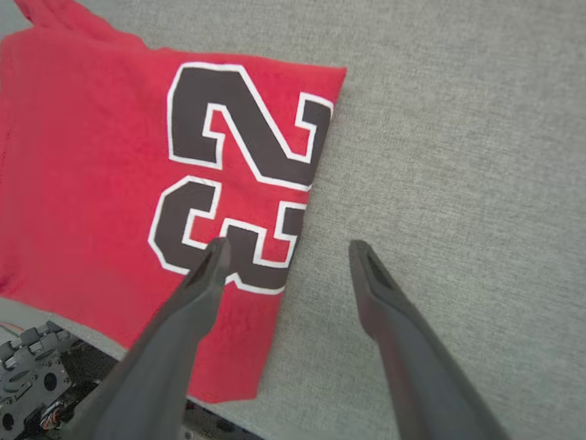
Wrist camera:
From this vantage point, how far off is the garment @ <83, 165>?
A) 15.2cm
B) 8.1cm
A
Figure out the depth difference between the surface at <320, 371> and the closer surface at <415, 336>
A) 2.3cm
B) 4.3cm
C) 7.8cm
C
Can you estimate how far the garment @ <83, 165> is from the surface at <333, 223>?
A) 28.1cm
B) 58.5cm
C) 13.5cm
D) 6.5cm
C
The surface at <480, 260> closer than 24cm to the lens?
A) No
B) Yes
B
